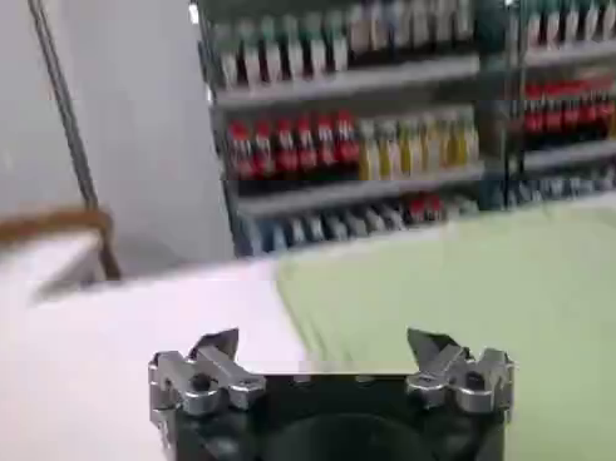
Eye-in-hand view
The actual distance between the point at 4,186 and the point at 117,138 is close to 0.535 metres.
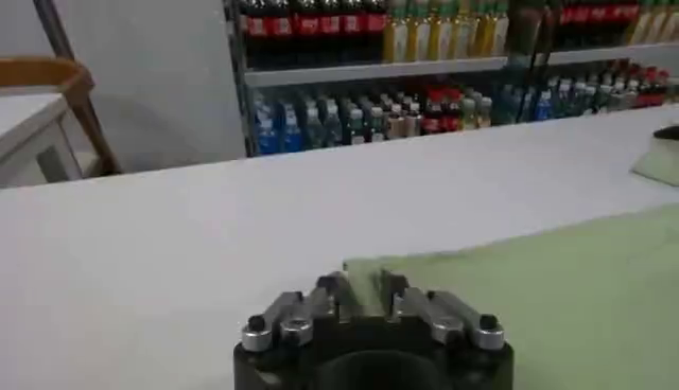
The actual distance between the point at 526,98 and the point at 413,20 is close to 0.485 metres.
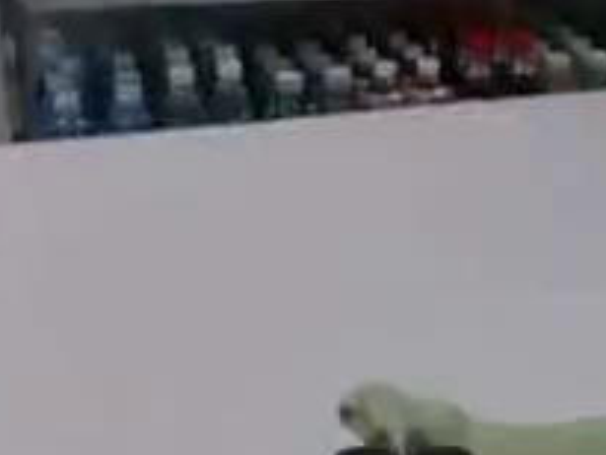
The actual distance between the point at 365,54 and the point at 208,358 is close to 1.137 metres.
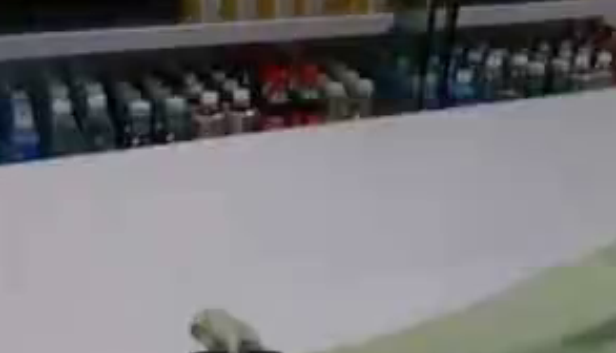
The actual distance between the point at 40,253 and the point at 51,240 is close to 0.015 metres.
